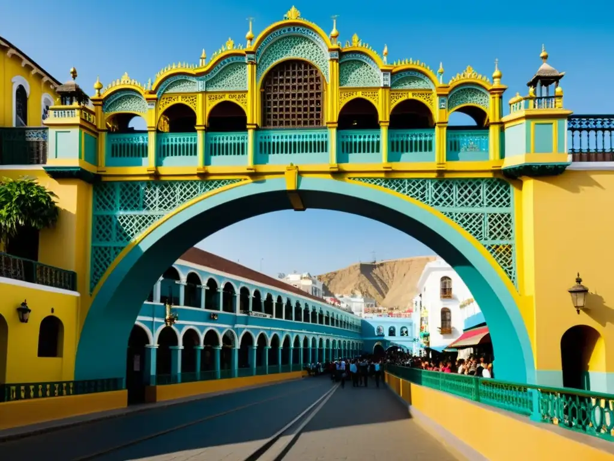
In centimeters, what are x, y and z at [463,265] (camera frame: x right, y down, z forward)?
(357, 80, 1655)

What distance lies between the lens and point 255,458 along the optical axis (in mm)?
10305

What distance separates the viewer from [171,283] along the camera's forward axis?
30016mm

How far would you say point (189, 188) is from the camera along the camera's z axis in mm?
16719

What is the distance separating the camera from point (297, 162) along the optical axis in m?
16.5

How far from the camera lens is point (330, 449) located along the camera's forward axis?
1134 centimetres

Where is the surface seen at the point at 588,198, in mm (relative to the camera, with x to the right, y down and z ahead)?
(5945, -677, 15297)

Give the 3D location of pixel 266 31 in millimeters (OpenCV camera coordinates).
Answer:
(-938, -4605, 16781)

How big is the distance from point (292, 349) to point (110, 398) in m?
36.9

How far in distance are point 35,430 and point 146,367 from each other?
1533 centimetres

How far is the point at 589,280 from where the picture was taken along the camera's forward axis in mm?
15008

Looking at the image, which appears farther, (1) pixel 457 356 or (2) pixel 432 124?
(1) pixel 457 356

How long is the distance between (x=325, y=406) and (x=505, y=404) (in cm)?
1270

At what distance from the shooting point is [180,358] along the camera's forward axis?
102 feet

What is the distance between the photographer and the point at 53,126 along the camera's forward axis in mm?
16594

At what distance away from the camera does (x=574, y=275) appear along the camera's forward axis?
593 inches

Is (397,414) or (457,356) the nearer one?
(397,414)

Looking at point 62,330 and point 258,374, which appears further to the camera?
point 258,374

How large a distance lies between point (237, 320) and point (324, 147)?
23638mm

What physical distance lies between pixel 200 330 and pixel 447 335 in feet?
63.9

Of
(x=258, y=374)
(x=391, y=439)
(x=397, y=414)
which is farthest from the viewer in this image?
(x=258, y=374)

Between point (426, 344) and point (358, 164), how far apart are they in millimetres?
39854

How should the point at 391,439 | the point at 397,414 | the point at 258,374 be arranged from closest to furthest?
the point at 391,439, the point at 397,414, the point at 258,374
